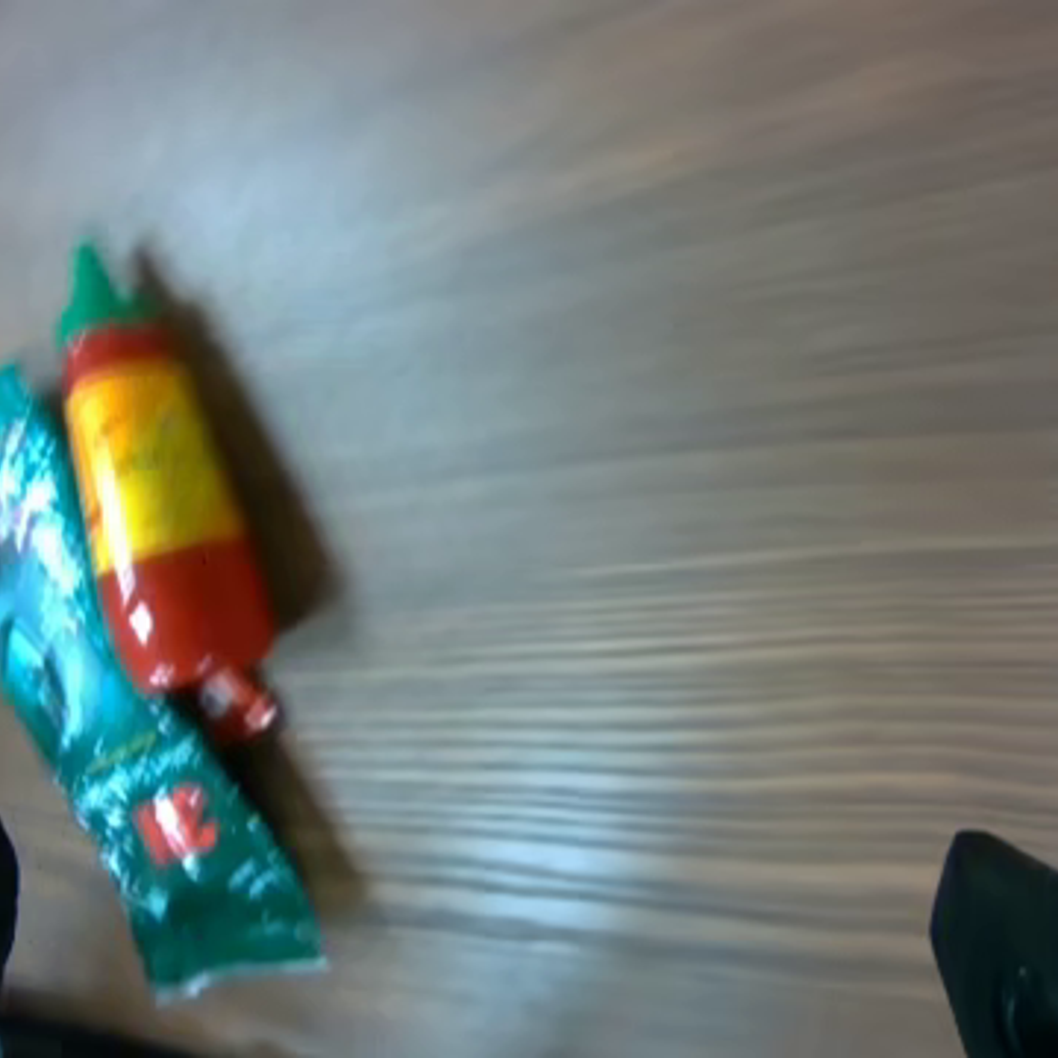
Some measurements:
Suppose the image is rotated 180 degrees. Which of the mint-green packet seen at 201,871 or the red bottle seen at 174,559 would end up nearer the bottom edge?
the red bottle
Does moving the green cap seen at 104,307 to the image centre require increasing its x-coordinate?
yes
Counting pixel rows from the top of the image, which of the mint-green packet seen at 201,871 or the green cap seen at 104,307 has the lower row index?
the green cap
